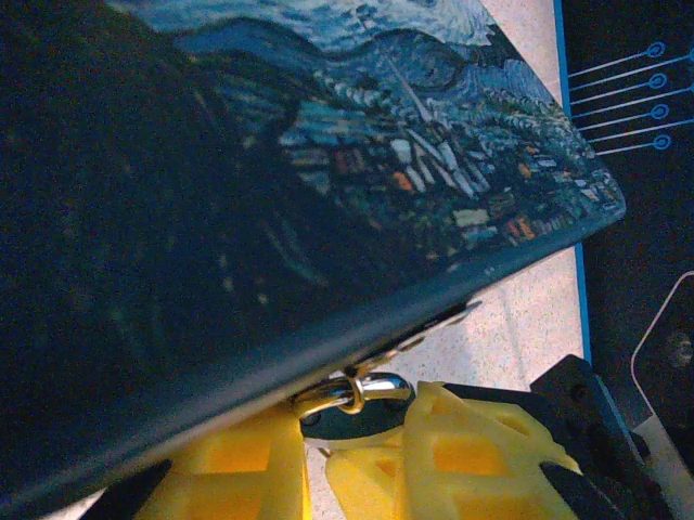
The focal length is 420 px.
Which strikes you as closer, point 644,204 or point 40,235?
point 40,235

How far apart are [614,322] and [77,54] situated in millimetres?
665

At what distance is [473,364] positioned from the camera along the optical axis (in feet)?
1.042

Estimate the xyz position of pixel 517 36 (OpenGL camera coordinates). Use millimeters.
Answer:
(170, 222, -416)

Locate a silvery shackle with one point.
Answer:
[374, 386]

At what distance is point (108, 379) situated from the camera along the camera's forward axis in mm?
33

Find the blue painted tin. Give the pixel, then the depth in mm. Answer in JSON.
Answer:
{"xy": [325, 163], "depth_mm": 49}

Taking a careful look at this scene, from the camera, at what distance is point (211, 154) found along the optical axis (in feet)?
0.139

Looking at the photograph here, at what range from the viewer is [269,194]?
4.4 centimetres

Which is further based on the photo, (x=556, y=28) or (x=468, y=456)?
(x=556, y=28)

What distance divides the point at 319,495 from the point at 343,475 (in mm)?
100

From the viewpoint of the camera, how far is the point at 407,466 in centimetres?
6.1

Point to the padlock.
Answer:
(349, 420)

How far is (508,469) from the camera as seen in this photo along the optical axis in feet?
0.199

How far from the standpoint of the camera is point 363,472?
0.365 feet

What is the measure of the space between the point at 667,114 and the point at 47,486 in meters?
0.654

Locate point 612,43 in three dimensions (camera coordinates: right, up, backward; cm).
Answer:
(33.8, 27.5, -53.2)

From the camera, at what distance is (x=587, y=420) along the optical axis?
14.1cm

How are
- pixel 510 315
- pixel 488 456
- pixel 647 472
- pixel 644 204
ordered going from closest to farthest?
pixel 488 456 < pixel 647 472 < pixel 510 315 < pixel 644 204

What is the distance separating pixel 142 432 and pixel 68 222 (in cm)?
1.8
